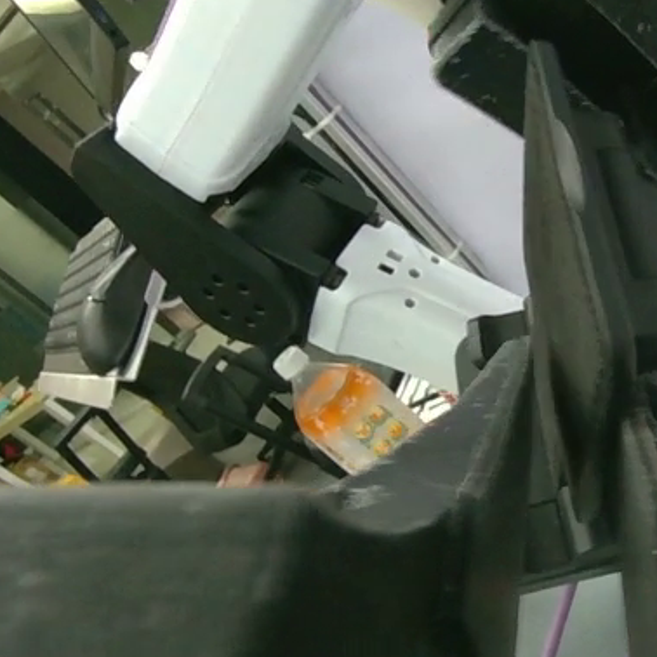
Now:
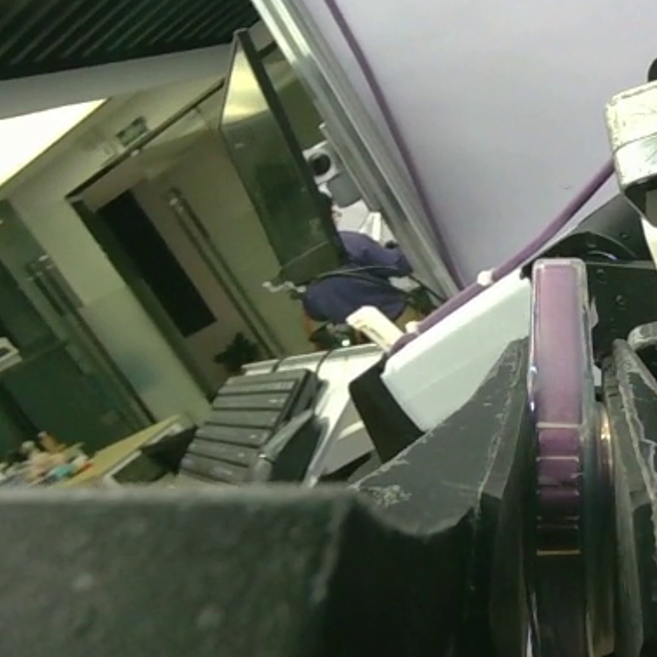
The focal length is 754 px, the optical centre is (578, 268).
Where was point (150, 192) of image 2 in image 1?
[16, 107]
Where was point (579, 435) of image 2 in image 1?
moved
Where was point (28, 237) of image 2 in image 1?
out of view
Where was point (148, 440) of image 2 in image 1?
hidden
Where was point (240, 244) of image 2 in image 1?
hidden
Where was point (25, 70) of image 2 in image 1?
out of view
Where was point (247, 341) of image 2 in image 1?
hidden
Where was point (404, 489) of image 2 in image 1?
on the gripper
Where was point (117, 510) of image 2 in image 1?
on the gripper
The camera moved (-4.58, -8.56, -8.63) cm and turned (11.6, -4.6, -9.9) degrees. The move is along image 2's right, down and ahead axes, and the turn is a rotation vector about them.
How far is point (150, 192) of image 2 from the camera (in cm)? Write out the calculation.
Match in image 1: (16, 107)
Lens distortion: too large to triangulate
Depth ≈ 512.7 cm
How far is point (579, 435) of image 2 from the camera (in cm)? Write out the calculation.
Match in image 1: it moved, so can't triangulate
Depth ≈ 11.0 cm
